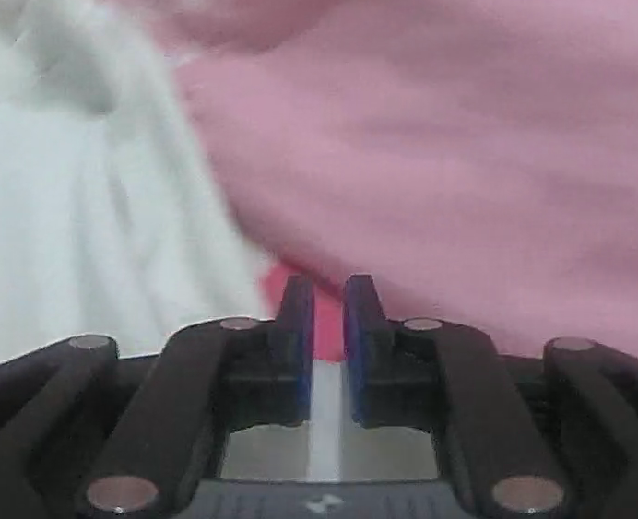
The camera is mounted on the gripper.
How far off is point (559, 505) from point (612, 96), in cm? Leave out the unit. 10.1
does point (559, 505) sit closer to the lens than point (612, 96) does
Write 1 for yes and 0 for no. 1
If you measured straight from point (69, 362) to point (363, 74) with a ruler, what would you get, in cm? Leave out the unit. 10.1
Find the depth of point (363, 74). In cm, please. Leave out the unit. 15.8
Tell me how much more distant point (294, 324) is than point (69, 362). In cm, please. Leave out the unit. 2.0
